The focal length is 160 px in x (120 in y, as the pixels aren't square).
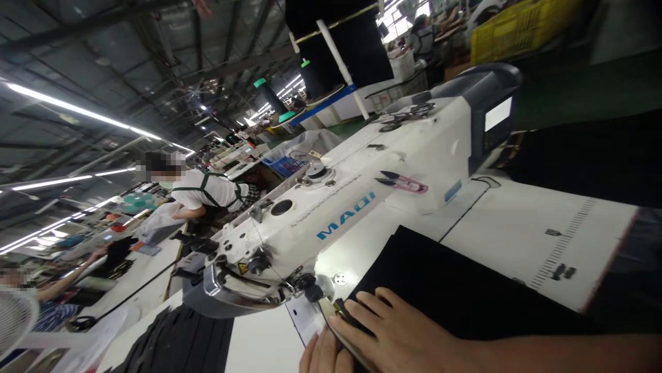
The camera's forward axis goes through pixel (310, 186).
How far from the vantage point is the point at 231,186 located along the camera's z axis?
140.3 centimetres

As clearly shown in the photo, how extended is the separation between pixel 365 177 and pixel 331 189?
45 millimetres

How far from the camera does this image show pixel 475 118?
0.767ft

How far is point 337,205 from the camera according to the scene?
0.180 metres

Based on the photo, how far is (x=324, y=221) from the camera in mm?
179

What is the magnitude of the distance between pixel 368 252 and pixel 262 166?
182.8 cm

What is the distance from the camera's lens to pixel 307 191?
0.633 ft

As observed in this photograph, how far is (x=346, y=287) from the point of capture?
275mm

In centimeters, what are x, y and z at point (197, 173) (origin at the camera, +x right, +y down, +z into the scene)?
(-88.9, -13.4, 126.9)

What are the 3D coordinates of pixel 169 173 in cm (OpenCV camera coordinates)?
(-112.1, -13.8, 127.9)

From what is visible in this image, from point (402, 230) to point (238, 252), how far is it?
26.2cm

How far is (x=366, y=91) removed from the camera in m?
2.622

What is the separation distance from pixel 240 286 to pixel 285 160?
4.358 ft

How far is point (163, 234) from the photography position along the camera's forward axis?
1222 mm

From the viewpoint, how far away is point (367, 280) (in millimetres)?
275

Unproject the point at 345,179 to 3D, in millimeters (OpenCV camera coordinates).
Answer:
(40, -11, 184)

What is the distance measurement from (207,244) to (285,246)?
86 mm
